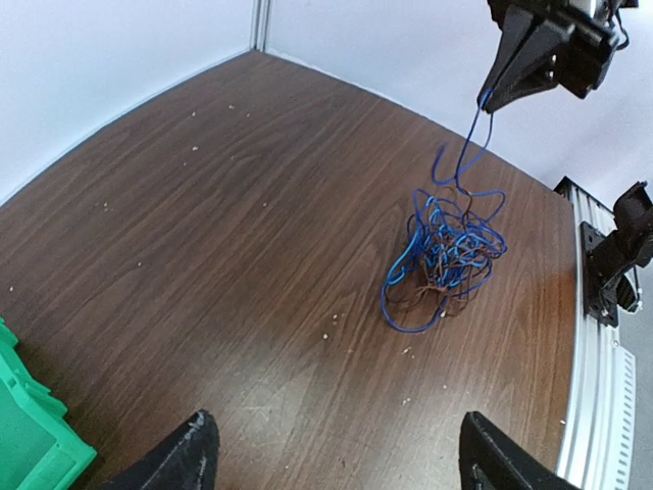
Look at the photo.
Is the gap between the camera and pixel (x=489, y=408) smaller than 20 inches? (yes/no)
Yes
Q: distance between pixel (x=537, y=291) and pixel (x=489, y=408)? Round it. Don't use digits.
Seven inches
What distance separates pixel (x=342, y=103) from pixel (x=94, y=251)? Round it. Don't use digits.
Seventeen inches
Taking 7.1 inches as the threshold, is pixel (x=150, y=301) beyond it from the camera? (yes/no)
Yes
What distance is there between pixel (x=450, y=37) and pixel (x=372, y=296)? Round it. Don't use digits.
Nineteen inches
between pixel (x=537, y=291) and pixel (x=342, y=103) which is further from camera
Pixel (x=342, y=103)
